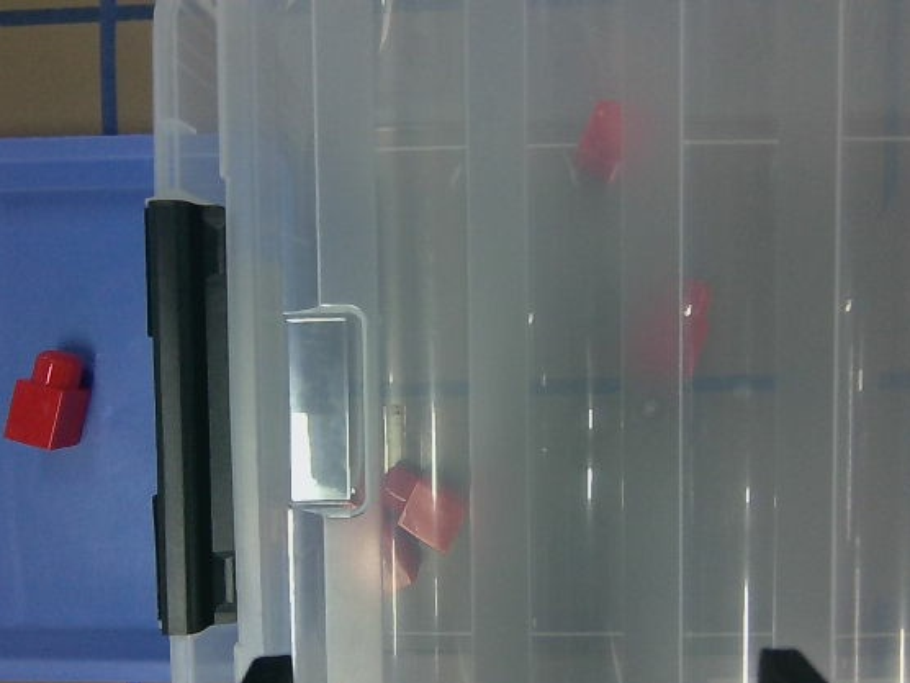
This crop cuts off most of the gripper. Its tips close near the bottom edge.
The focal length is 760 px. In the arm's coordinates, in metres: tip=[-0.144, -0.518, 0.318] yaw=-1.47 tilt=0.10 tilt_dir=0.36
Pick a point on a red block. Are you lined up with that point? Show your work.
Red block: pixel (49, 402)
Where the gripper would land: (501, 482)
Offset right in the picture ≈ -0.269 m
Offset up in the picture ≈ 0.057 m
Picture right, in the arm's axes = (cos(yaw), sin(yaw)) = (cos(-1.47), sin(-1.47)) = (0.101, -0.995)
Picture up, in the arm's axes = (-sin(yaw), cos(yaw)) = (0.995, 0.101)
Move = offset right × picture right + offset up × picture up = -0.269 × (0.101, -0.995) + 0.057 × (0.995, 0.101) = (0.030, 0.273) m
Goal = tip + move = (-0.144, -0.518) + (0.030, 0.273) = (-0.114, -0.245) m
Length of the move = √(0.030² + 0.273²) = 0.275 m
Lined up (within 0.02 m)? 0.275 ≥ 0.02, so no
